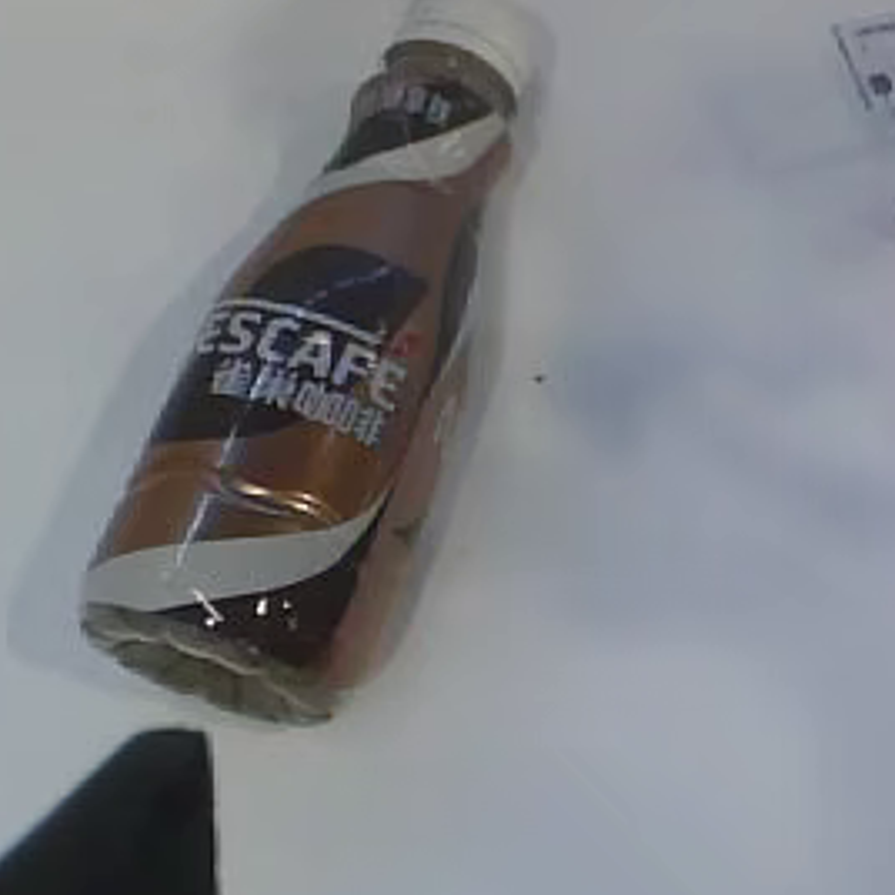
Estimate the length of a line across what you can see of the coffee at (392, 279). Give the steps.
Physical size ~ 16.8 cm
Endpoints: (197, 695), (518, 12)
Apparent size = sqrt((518 - 197)**2 + (695 - 12)**2) = 755 px
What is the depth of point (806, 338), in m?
0.39
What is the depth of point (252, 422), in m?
0.31
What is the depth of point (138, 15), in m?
0.41
